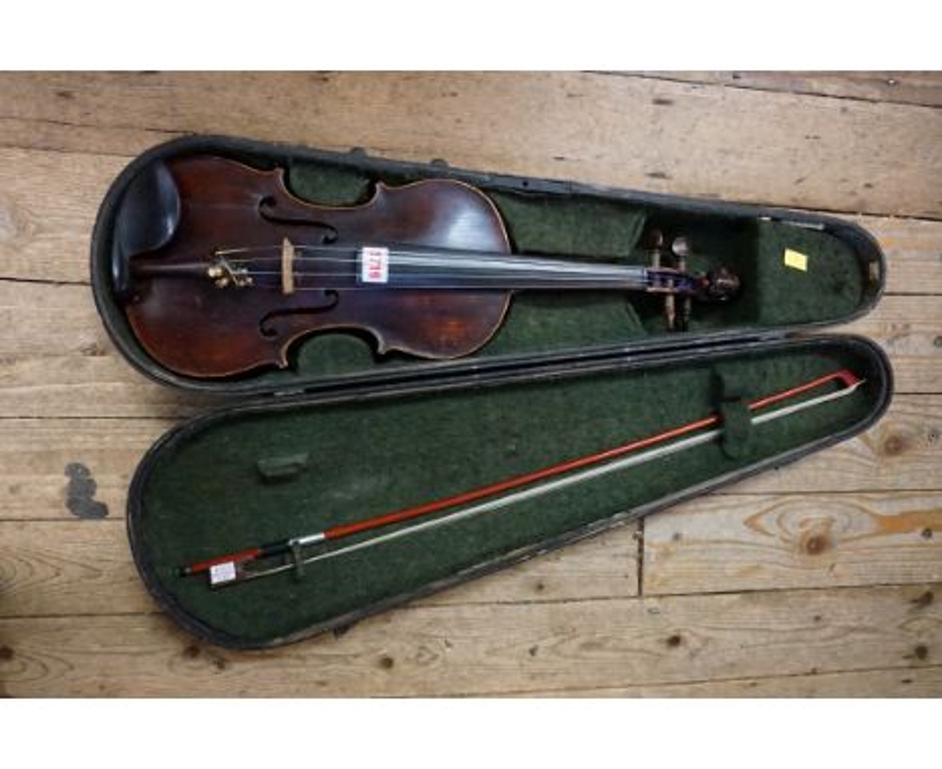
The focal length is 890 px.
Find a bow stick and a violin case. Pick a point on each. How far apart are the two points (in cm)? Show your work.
Bow stick: pixel (500, 490), depth: about 88.0 cm
Violin case: pixel (484, 397), depth: about 87.9 cm
Gap in the image plane: about 9.2 cm
Depth gap = 88.0 - 87.9 = 0.1 cm
Distance = sqrt(gap in the image plane^2 + depth gap^2) = sqrt(9.2^2 + 0.1^2) = 9.2 cm
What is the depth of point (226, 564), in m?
0.84
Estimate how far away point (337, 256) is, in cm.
81.1
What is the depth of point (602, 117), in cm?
96.1
